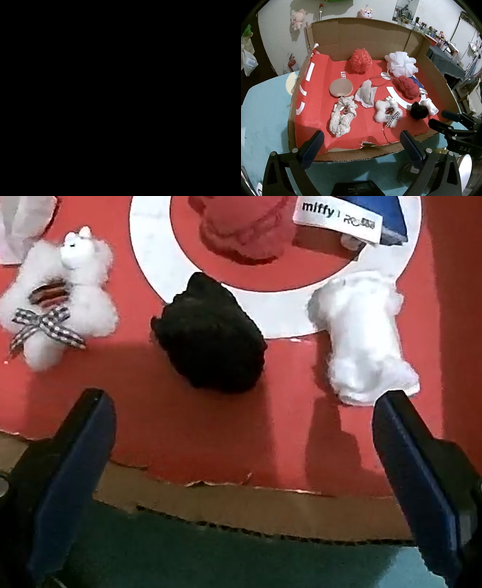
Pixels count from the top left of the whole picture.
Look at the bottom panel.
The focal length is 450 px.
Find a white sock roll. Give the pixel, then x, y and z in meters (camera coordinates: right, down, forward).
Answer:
(366, 337), at (0.041, -0.017, 0.143)

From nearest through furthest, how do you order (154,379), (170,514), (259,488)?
(170,514) < (259,488) < (154,379)

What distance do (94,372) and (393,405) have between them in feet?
0.39

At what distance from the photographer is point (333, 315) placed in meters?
0.15

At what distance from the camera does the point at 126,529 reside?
6.41 inches

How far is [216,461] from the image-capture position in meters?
0.16

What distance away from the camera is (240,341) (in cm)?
14.3

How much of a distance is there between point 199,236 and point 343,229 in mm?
66

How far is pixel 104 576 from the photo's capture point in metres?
0.16

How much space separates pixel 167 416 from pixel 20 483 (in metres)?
0.09

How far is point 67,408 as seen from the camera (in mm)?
171

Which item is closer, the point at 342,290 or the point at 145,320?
the point at 342,290

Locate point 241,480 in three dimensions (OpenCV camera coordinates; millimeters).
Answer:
(0, 31, 155)

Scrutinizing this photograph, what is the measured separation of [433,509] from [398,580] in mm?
80

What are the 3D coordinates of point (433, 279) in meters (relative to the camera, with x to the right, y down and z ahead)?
(0.077, -0.042, 0.164)

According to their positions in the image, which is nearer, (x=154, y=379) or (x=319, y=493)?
(x=319, y=493)

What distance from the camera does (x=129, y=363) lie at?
17.4 centimetres

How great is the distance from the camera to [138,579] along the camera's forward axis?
15.7 centimetres

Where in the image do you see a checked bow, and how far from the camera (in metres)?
(47,327), 0.167 metres
